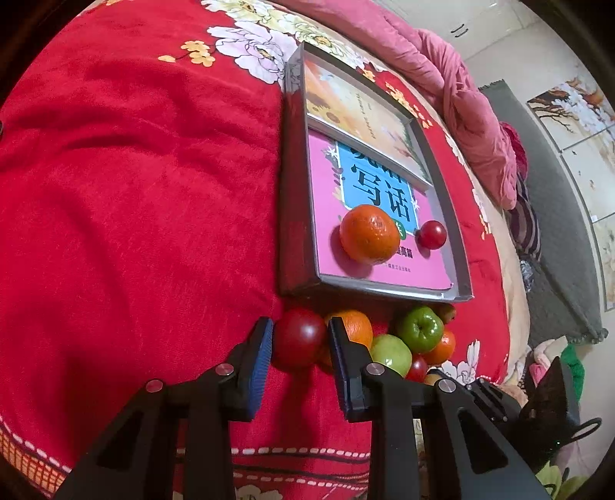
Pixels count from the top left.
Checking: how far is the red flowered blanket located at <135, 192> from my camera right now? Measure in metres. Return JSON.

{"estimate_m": 0.100}

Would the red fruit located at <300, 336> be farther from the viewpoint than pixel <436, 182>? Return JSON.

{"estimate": false}

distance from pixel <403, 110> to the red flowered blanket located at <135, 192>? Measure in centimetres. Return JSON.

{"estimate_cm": 38.3}

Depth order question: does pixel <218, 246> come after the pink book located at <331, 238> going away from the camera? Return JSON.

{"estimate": false}

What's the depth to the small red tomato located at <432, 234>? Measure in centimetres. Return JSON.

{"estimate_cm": 21.5}

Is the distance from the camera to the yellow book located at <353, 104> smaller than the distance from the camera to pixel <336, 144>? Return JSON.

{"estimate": false}

